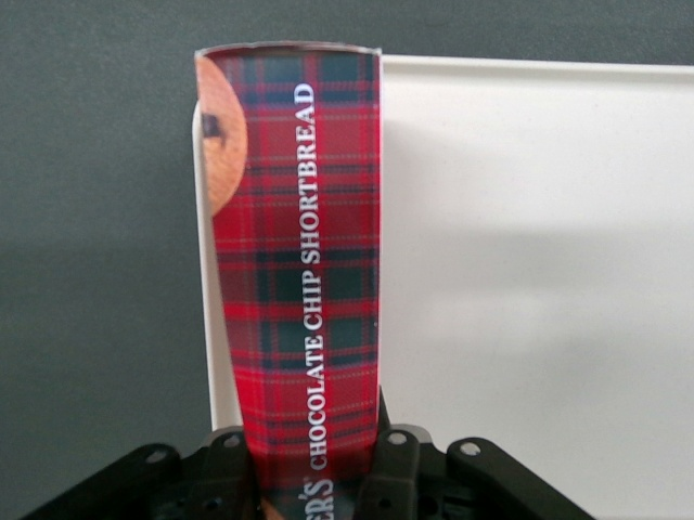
Between the spot at (x=426, y=385) and the spot at (x=318, y=395), the lens is nearest to the spot at (x=318, y=395).
The distance between the lens and the red cookie box at (x=297, y=271) is 100 mm.
Seen from the camera, of the spot at (x=449, y=81) and the spot at (x=458, y=353) the further one is the spot at (x=458, y=353).
The segment joining the red cookie box at (x=297, y=271) and the spot at (x=458, y=353) has a length of 150 mm.
Between the spot at (x=275, y=380) and the spot at (x=575, y=264), the one that comes first in depth is the spot at (x=275, y=380).
Seen from the camera, the spot at (x=364, y=319) lies at a depth of 105 mm.
